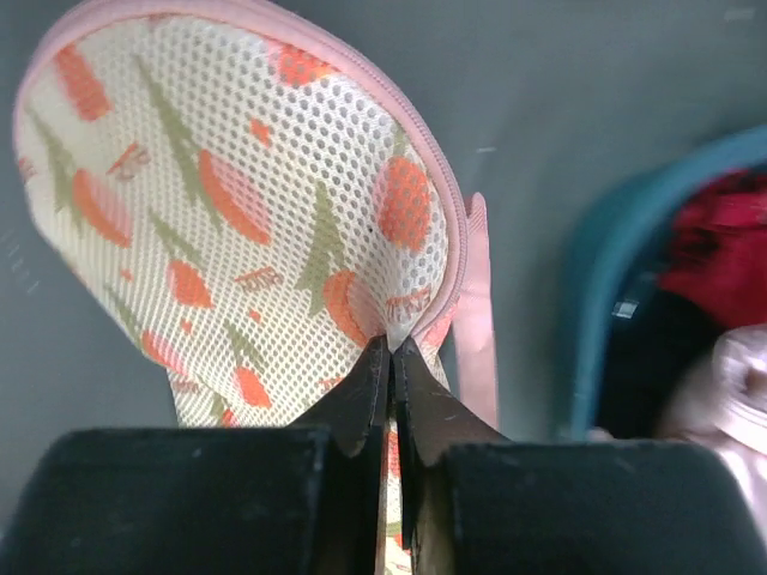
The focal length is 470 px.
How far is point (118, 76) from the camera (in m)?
0.158
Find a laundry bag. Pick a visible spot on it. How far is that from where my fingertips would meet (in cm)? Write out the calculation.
Where the fingertips would meet: pixel (392, 348), depth ≈ 14.9 cm
Laundry bag: pixel (252, 200), depth ≈ 16.8 cm
Forward = object depth − fingertip depth = 16.8 − 14.9 = 1.9 cm
Right of the fingertips ≈ -5.0 cm
Down from the fingertips ≈ -5.1 cm
Straight-line distance = √(forward² + right² + down²) = √(1.9² + (-5.0)² + (-5.1)²) = 7.4 cm
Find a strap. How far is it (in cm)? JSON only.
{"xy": [472, 332], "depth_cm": 28.4}
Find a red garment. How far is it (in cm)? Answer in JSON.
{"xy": [717, 254], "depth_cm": 26.7}
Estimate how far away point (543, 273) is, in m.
0.284
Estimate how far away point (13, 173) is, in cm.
19.8
